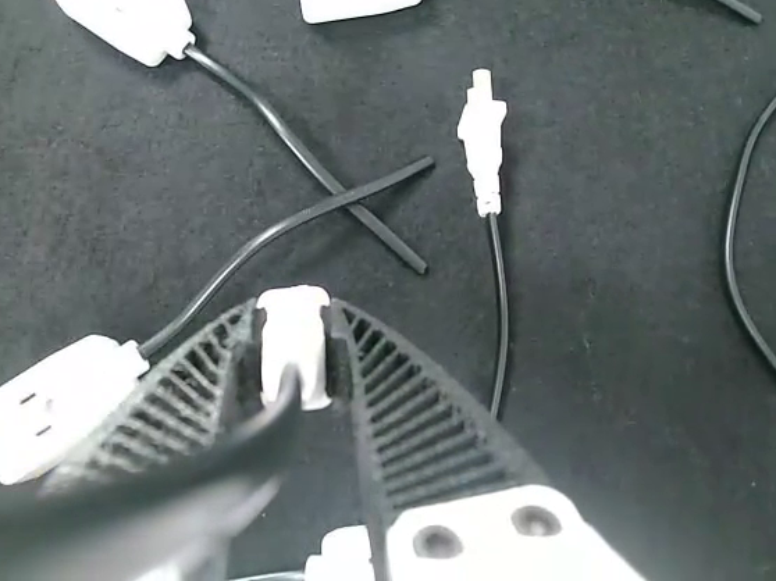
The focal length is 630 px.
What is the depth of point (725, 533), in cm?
19.9
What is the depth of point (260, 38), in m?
0.258
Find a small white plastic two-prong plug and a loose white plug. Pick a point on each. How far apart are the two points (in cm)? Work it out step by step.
Small white plastic two-prong plug: at (292, 352), depth ≈ 12.2 cm
Loose white plug: at (481, 138), depth ≈ 22.6 cm
Difference across the image ≈ 8.4 cm
Depth difference = 22.6 - 12.2 = 10.4 cm
Total distance = √(difference across the image² + depth difference²) = √(8.4² + 10.4²) = 13.4 cm
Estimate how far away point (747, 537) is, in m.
0.198
